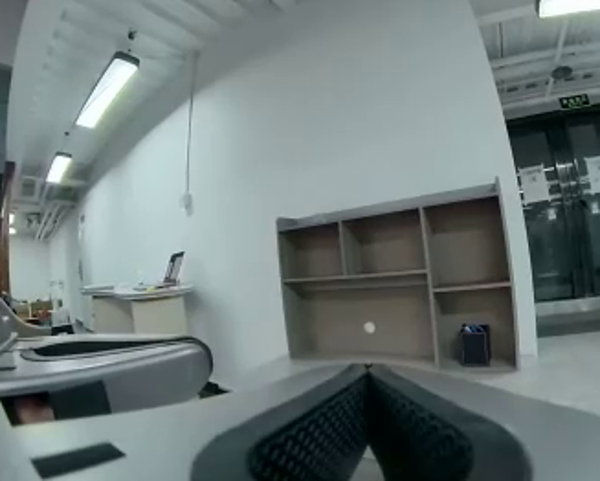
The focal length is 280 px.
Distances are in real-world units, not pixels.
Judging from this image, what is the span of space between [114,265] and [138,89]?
70.04 inches

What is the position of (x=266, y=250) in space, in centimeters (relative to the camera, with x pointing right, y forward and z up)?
(-16.4, 139.0, -5.0)

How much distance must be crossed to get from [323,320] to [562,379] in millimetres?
893

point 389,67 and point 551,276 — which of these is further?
point 551,276

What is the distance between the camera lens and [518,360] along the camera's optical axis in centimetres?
60.7

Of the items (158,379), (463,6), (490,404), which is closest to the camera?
(490,404)

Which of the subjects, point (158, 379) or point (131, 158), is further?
point (131, 158)

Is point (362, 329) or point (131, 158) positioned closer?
point (362, 329)

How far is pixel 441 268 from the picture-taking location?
0.862 m

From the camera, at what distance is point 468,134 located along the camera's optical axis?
0.805m

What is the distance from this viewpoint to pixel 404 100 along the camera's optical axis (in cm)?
95.4

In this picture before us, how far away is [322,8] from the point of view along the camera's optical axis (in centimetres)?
124.0

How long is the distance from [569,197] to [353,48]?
3047 millimetres

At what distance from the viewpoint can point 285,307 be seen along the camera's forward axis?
44.61 inches

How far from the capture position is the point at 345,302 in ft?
3.614

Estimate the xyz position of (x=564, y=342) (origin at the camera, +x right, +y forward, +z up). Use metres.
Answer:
(2.459, 1.808, -1.040)

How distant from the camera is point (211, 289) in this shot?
1.686 metres

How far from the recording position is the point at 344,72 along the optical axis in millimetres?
1133

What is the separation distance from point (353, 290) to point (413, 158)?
0.568 m

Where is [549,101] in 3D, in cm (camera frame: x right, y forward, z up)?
(257.3, 197.5, 151.3)

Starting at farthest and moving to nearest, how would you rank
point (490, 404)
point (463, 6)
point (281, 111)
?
point (281, 111)
point (463, 6)
point (490, 404)

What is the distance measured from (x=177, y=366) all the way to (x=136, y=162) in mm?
2988

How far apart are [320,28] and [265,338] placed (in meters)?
1.629
